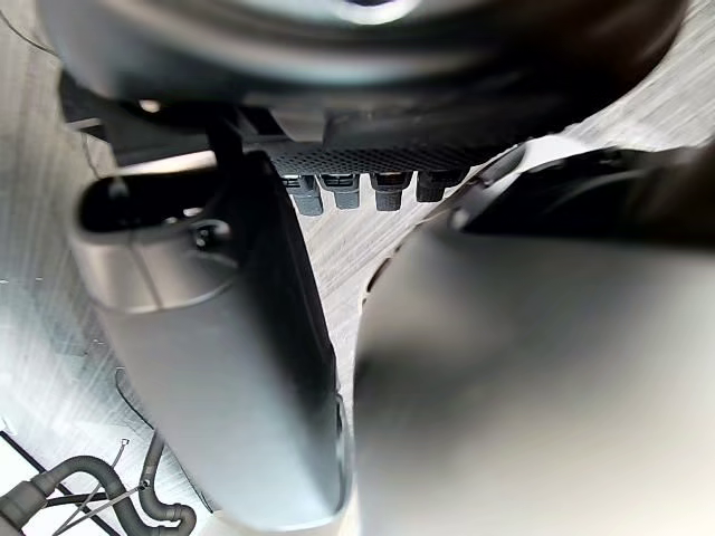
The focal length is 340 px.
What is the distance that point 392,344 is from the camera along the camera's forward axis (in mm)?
97

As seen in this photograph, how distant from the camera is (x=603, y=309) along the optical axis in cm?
7.2

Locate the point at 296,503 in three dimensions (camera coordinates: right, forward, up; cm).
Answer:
(-1.4, 7.0, -4.8)

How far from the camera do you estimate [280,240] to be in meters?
0.057

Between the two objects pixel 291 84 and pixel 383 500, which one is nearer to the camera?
pixel 291 84

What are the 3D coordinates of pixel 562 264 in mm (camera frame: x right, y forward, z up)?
(51, 87, 2)

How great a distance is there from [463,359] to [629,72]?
0.062 metres

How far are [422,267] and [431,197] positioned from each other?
0.046 metres

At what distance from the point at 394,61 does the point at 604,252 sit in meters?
0.072

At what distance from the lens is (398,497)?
7.2 cm

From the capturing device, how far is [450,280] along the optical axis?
102mm

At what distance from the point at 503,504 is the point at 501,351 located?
0.030m

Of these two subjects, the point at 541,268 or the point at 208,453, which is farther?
the point at 541,268

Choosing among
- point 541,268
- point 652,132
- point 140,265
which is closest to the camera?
point 140,265

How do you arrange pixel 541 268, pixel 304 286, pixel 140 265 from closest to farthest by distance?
1. pixel 140 265
2. pixel 304 286
3. pixel 541 268

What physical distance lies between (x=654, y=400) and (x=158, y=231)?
0.081 metres

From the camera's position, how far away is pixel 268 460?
0.206ft

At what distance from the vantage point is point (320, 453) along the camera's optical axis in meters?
0.068

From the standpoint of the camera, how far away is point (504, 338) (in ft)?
0.256

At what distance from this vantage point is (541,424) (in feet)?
0.200

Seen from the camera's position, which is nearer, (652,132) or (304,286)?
(304,286)

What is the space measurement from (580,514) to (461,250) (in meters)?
0.077

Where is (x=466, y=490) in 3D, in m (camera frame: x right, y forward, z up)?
(0.019, 0.063, -0.041)
